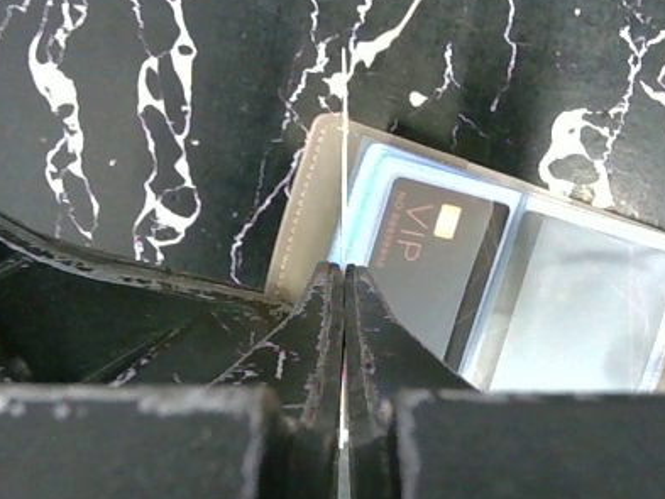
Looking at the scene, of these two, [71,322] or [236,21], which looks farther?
[236,21]

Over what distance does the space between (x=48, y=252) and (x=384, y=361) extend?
0.326 ft

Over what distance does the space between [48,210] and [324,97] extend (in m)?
0.134

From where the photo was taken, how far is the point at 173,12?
26.5 centimetres

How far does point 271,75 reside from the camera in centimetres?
25.7

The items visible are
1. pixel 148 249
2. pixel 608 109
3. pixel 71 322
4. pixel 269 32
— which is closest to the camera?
pixel 71 322

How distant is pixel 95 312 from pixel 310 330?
87mm

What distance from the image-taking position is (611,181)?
0.229 meters

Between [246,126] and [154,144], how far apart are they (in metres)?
0.041

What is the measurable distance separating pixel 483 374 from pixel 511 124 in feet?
0.296

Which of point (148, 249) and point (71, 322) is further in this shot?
point (148, 249)

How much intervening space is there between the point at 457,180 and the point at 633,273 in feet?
0.227

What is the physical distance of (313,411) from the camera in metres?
0.074

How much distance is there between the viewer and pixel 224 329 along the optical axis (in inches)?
7.66

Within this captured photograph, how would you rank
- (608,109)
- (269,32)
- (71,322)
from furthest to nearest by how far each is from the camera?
1. (269,32)
2. (608,109)
3. (71,322)

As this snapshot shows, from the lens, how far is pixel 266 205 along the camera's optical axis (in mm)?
264

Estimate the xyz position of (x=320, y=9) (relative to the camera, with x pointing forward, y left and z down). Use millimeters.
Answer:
(248, 5, -92)

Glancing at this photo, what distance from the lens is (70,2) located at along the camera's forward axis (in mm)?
277

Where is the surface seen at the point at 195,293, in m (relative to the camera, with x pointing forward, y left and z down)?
(0.188, 0.038, 0.012)

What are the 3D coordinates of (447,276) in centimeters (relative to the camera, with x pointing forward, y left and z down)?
(22.5, -3.9, 0.9)

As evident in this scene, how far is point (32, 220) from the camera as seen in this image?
0.966 ft

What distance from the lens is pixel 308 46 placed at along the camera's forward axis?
9.90 inches
